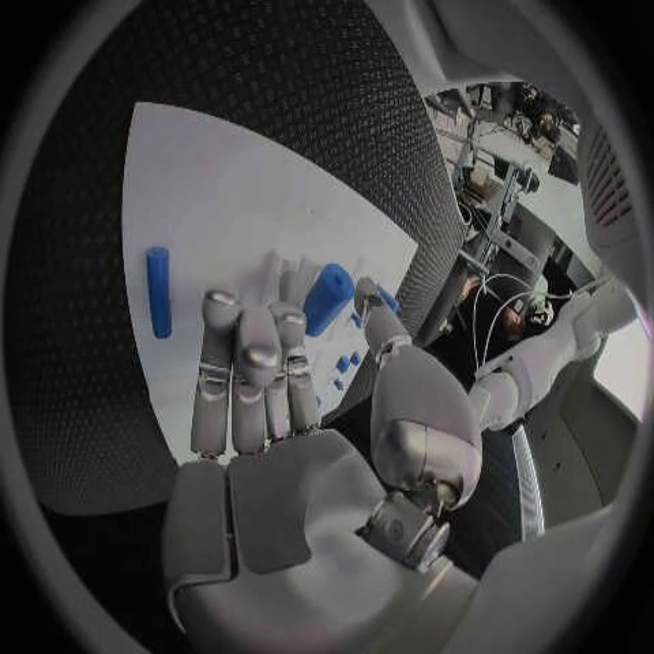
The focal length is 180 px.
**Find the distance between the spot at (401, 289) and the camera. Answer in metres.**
approx. 0.352 m

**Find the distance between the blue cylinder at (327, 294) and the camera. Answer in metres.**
approx. 0.161 m

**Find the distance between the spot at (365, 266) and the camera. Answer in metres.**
approx. 0.229 m

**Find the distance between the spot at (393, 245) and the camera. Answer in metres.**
approx. 0.246 m

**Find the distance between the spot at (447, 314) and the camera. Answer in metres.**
approx. 1.189 m

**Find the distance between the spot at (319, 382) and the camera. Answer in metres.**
approx. 0.322 m

